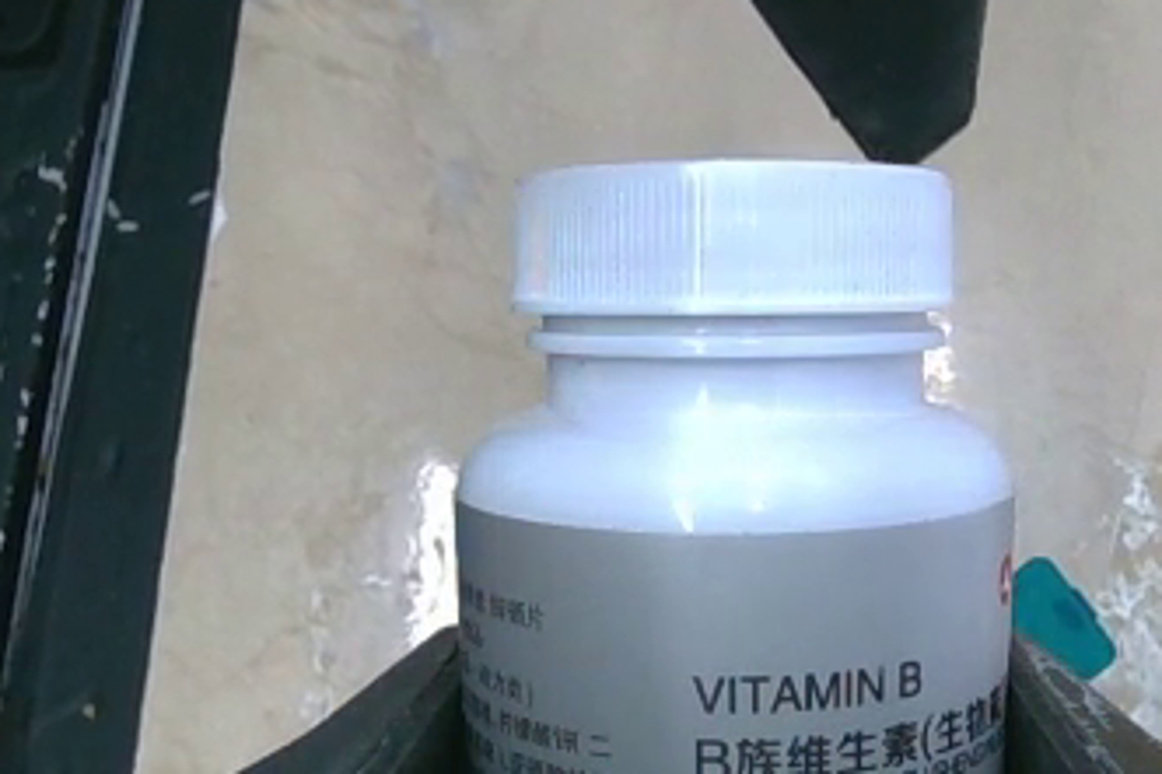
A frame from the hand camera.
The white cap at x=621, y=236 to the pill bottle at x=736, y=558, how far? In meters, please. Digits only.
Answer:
0.026
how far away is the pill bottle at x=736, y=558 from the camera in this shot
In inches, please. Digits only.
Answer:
4.0
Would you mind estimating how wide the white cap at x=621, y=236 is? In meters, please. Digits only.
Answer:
0.011
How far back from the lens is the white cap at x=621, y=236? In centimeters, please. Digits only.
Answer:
10.5
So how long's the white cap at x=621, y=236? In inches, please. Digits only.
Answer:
1.4
